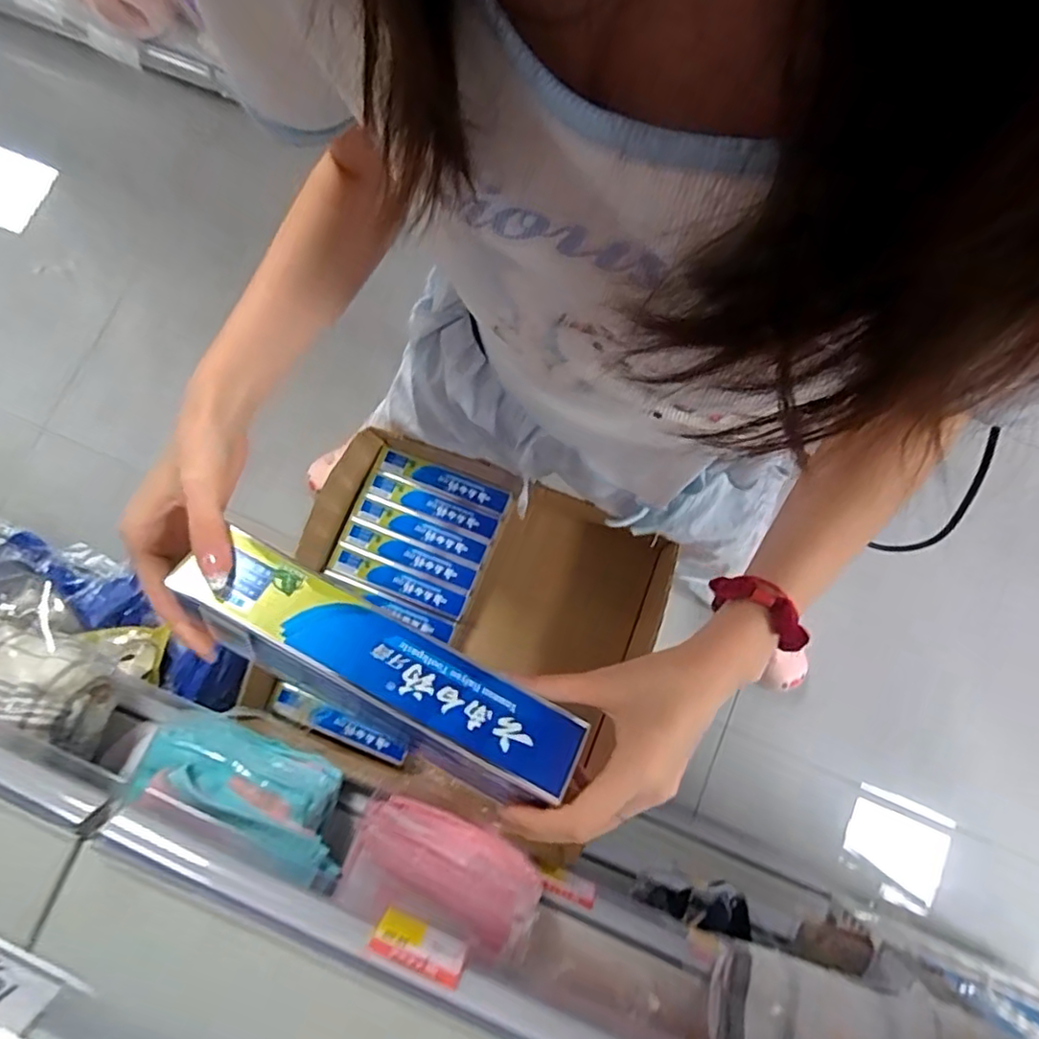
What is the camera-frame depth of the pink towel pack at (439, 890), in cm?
58.4
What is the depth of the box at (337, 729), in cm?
74.7
